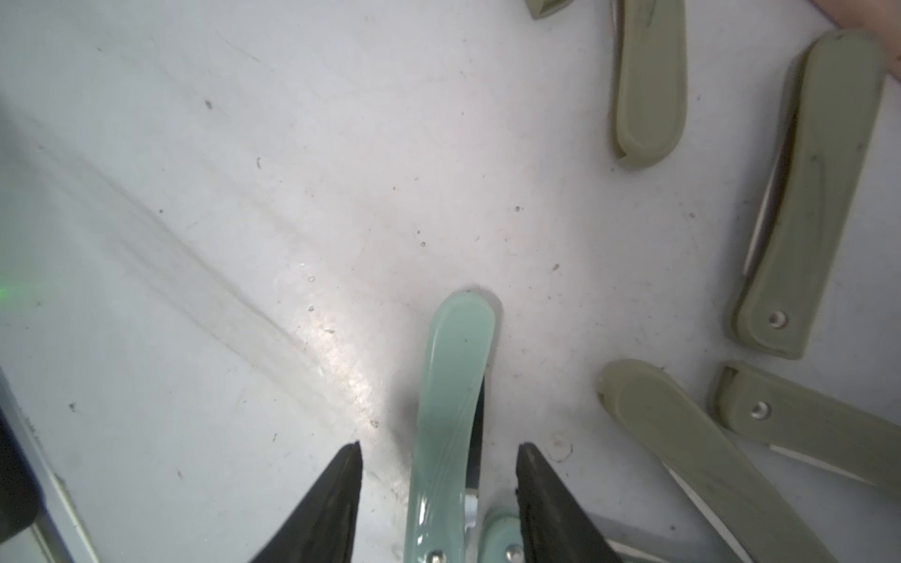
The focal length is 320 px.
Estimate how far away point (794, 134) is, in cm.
10.3
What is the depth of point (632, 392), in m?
0.103
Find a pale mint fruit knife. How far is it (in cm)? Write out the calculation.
Position in the image: (461, 337)
Endpoints: (416, 424), (472, 432)
Apparent size = √((472 − 416)² + (432 − 424)²) = 57 px
True size ≈ 1.9 cm
Depth = focal length × true size ÷ apparent size = 320 × 1.9 ÷ 57 = 10.7 cm
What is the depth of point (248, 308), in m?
0.119
